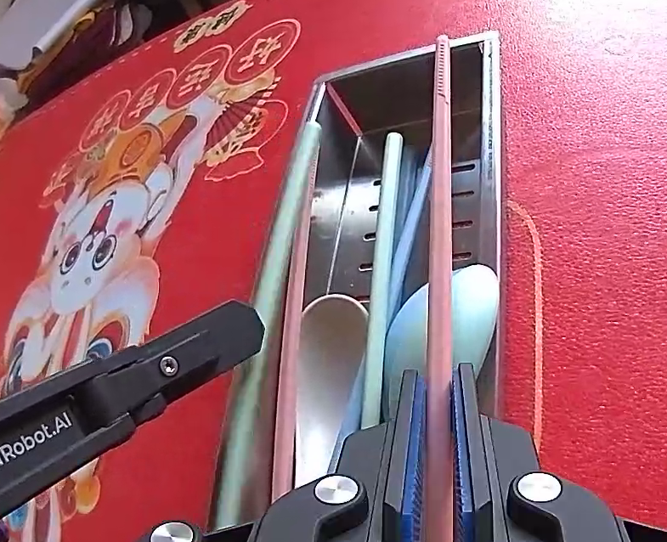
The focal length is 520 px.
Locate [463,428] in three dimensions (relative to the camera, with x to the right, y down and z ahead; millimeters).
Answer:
(24, 30, 95)

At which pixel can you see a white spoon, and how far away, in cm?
(330, 369), 19.8 cm

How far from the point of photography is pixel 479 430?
3.65 inches

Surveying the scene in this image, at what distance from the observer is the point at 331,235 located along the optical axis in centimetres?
24.5

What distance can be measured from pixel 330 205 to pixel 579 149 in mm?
118

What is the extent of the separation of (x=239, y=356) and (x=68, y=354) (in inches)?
9.12

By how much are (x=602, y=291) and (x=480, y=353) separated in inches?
2.83

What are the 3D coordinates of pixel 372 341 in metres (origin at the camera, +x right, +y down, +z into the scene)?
(0.013, 0.024, 0.181)

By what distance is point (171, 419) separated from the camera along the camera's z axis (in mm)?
252

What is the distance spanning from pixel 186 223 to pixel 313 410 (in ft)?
0.59

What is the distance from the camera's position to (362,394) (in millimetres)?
176

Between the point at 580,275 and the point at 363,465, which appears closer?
the point at 363,465

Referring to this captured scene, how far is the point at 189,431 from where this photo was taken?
0.793ft

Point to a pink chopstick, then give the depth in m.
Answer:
[441,225], 0.141 m

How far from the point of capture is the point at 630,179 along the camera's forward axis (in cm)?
19.0

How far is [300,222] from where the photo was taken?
0.725ft

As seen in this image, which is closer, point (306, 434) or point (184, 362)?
point (184, 362)

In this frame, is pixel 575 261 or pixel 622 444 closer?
pixel 622 444

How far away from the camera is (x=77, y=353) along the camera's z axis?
1.066ft
